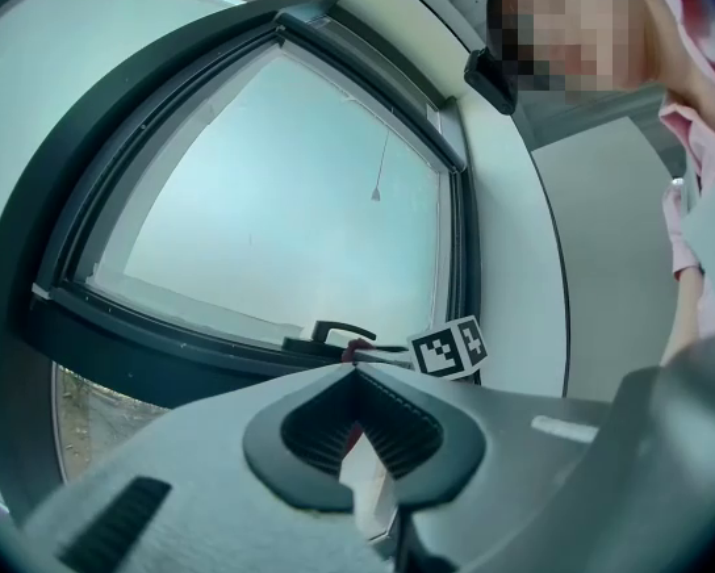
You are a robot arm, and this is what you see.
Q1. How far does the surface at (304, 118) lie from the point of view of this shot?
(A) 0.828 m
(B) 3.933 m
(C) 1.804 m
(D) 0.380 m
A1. D

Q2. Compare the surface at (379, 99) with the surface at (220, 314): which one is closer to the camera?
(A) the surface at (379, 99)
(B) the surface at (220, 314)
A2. B

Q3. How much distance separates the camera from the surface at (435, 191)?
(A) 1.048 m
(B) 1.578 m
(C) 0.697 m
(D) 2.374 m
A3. C

